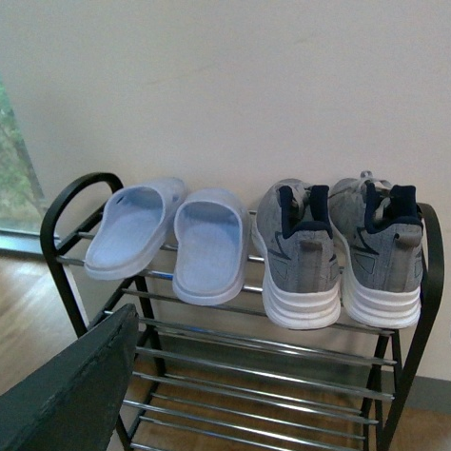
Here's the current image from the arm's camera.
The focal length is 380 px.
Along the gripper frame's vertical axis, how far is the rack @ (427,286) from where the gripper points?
Down by 146 millimetres
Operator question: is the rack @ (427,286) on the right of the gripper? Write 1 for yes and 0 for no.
1
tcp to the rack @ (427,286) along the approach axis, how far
About 200 millimetres
